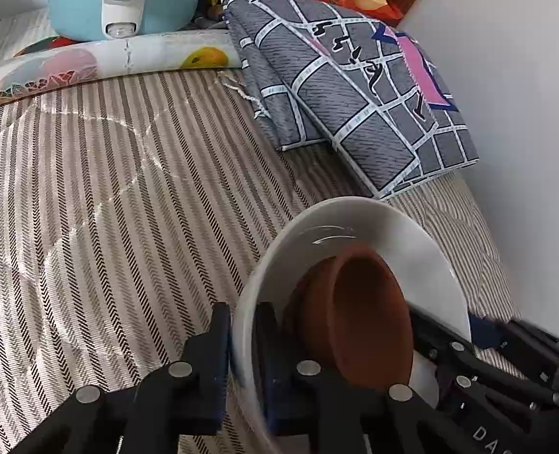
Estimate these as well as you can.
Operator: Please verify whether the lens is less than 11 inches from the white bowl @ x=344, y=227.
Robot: yep
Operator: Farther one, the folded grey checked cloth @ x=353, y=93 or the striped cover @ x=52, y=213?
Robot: The folded grey checked cloth, it's more distant.
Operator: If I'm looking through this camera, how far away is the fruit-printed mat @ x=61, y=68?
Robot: Maybe 5.4 inches.
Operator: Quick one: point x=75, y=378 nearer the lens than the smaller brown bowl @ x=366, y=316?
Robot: yep
